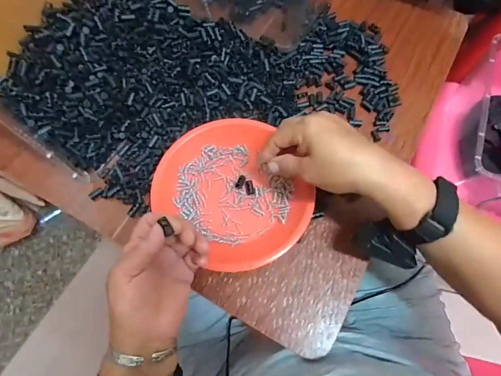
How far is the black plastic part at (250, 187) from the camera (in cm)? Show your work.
Opposite edges: (248, 180), (251, 195)
Physical size: about 2.0 cm
Size in the image = sqrt((251 - 248)^2 + (195 - 180)^2) = 15 px
Focal length: about 320 px
Depth = focal length * physical size / size in the image = 320 * 2.0 / 15 = 42.7 cm
